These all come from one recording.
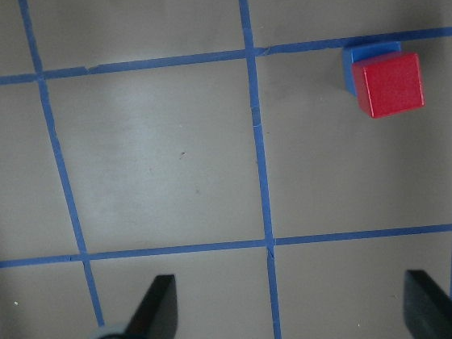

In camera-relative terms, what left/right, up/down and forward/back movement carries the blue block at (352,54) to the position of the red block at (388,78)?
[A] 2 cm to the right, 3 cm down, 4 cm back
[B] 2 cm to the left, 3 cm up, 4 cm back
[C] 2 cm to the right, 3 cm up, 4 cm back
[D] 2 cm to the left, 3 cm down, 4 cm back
A

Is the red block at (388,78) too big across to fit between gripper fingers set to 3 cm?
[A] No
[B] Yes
B

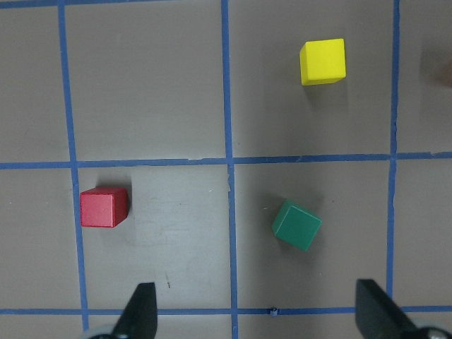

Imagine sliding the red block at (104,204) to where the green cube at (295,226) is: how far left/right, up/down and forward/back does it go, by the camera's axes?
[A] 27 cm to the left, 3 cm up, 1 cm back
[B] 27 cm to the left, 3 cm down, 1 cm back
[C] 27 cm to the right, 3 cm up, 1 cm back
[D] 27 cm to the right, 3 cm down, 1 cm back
D

